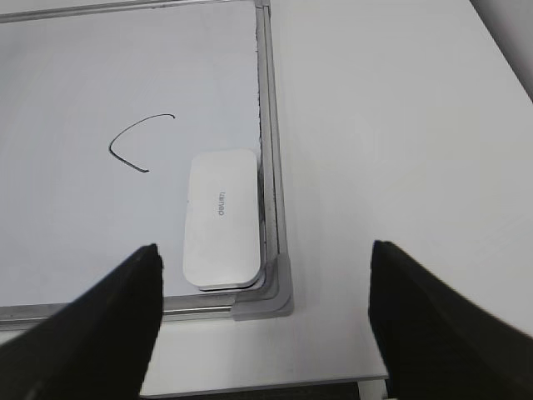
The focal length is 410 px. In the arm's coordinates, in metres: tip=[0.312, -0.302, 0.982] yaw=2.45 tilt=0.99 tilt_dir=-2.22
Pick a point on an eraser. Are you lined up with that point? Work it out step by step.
Eraser: pixel (222, 219)
Where the gripper would land if it went straight down: (277, 373)
Error right in the image ≈ -0.041 m
Error up in the image ≈ 0.111 m
Image right, in the arm's axes = (cos(yaw), sin(yaw)) = (cos(2.45), sin(2.45)) = (-0.770, 0.638)
Image up, in the arm's axes = (-sin(yaw), cos(yaw)) = (-0.638, -0.770)
Move = error right × image right + error up × image up = -0.041 × (-0.770, 0.638) + 0.111 × (-0.638, -0.770) = (-0.039, -0.112) m
Goal = tip + move = (0.312, -0.302) + (-0.039, -0.112) = (0.273, -0.414) m
Length of the move = √((-0.039)² + (-0.112)²) = 0.119 m
Lined up (within 0.02 m)? 0.119 ≥ 0.02, so no
